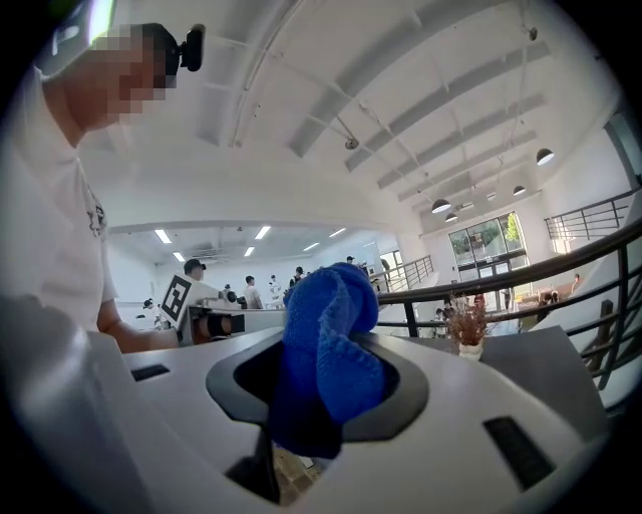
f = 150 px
Input: Compute the depth of the surface at <219, 142> in camera coordinates. [m] A rough figure will do. Answer in JSON.
Output: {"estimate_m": 1.7}
Input: Between the surface at <413, 141> and the surface at <404, 192>, which is further from where the shot was taken? Answer in JSON.
Output: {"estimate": "surface at <404, 192>"}
Input: The surface at <324, 147> is less than 1.8 m from camera, true? Answer in JSON.
Output: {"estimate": false}
Input: depth of the surface at <371, 152>
[m] A rough figure will do. Answer in JSON.
Output: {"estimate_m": 2.7}
Input: From the camera, how far is the surface at <218, 134> in m? A rough figure will do. Answer in JSON.
Output: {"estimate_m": 1.6}
Input: Give me the depth of the surface at <306, 194>. [m] A rough figure will do. Answer in JSON.
Output: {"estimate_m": 2.6}
Input: How far is the surface at <324, 147> from the surface at <413, 141> in m? A rough figure will do. Answer in JSON.
Output: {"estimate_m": 2.0}
